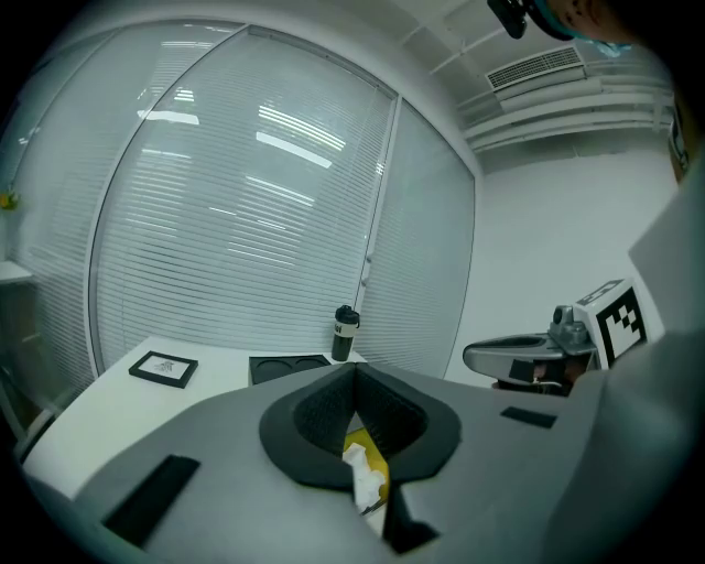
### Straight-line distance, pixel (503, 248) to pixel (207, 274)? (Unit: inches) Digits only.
73.3

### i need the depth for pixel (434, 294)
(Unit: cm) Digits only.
100.5

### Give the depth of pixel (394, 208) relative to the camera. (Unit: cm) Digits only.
78.4

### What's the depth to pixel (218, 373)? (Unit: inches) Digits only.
12.8

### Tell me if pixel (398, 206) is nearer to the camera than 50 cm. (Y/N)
N

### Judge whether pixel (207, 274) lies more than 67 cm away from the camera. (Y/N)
N

